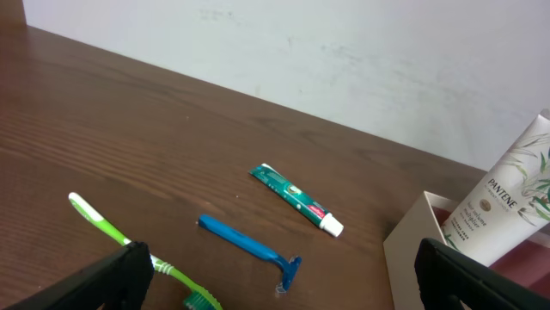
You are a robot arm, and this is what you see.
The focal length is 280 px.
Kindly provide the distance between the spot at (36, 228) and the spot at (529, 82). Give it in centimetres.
79 cm

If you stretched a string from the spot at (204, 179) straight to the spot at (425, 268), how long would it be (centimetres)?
30 cm

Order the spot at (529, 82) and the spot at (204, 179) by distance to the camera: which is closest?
The spot at (204, 179)

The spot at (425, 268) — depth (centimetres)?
9 cm

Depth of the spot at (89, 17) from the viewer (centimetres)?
56 cm

